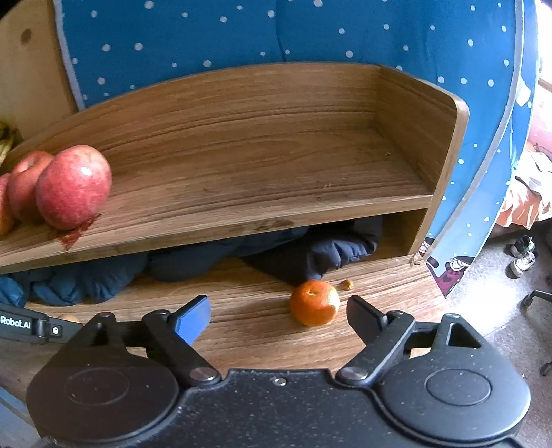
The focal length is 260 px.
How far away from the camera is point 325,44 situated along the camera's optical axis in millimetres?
177

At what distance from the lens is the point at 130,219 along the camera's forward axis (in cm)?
16.0

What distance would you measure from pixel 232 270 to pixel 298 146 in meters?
0.116

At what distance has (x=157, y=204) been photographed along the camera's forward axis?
168mm

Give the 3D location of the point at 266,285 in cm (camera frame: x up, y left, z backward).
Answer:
(-3.7, 1.0, -19.8)

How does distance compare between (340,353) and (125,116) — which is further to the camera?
(125,116)

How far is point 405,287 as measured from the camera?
18.7 centimetres

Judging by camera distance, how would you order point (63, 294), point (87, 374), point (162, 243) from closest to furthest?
point (87, 374) → point (162, 243) → point (63, 294)

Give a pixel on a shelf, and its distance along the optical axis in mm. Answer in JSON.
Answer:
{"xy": [276, 165], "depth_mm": 188}

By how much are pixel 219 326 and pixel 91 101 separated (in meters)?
0.233

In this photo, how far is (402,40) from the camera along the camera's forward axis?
0.529 feet

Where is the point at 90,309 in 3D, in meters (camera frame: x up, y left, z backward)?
(-0.066, 0.173, -0.184)

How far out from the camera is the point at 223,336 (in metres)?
0.171

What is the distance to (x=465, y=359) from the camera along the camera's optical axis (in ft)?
0.172

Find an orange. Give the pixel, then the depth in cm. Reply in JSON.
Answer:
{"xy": [314, 303], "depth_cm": 16.1}

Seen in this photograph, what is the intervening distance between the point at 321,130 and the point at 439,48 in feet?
0.471

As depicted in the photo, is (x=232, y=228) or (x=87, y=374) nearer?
(x=87, y=374)

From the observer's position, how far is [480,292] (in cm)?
91.3

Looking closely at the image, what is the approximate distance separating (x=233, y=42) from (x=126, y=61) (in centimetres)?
9.3
